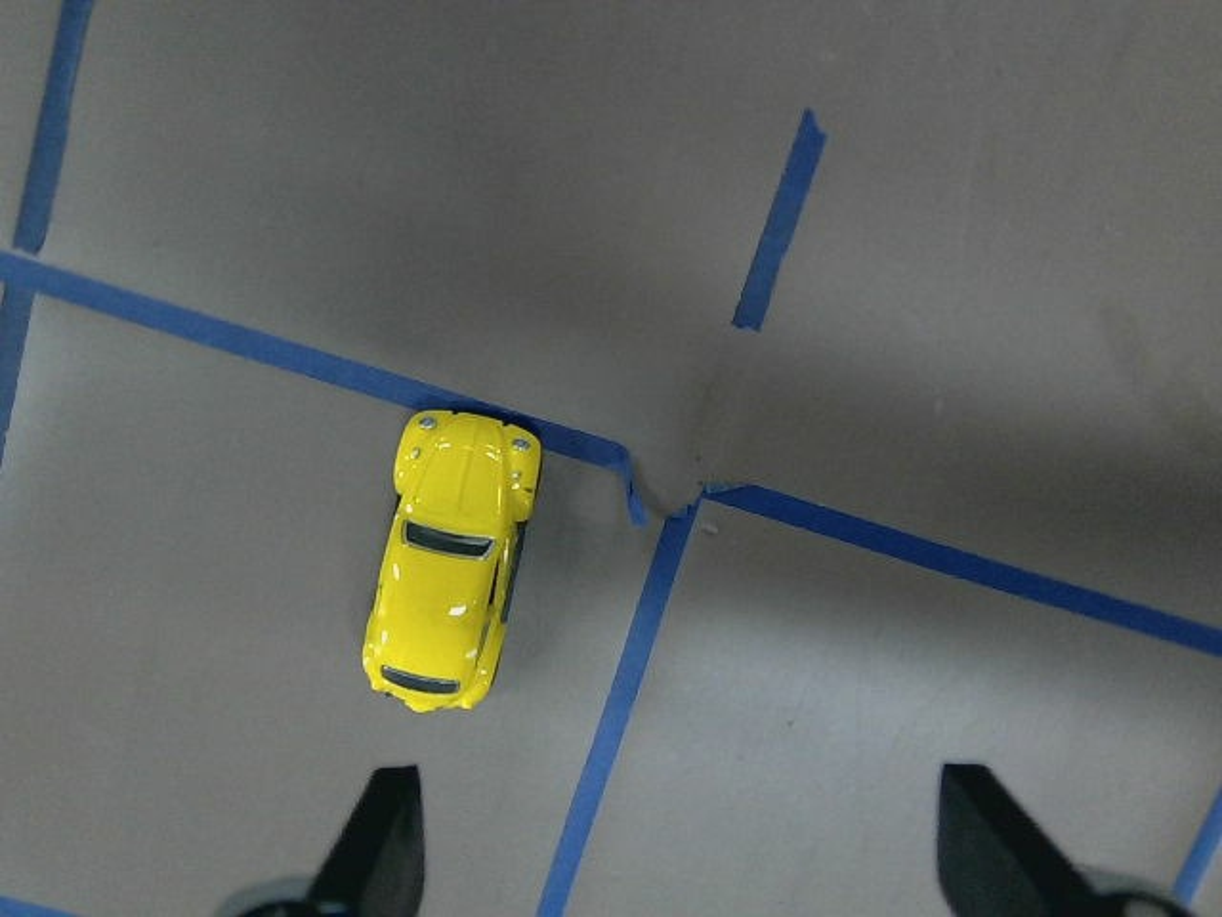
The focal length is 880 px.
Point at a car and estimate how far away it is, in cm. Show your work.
Location: (464, 467)
Opposite edges: (421, 712), (477, 415)
Size in pixels = sqrt((477 - 421)**2 + (712 - 415)**2) = 302 px
Physical size ~ 10.6 cm
Distance from the camera = focal length * physical size / size in pixels = 880 * 10.6 / 302 = 30.9 cm
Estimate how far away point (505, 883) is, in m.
0.347
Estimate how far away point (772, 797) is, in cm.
34.2
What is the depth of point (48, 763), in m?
0.333
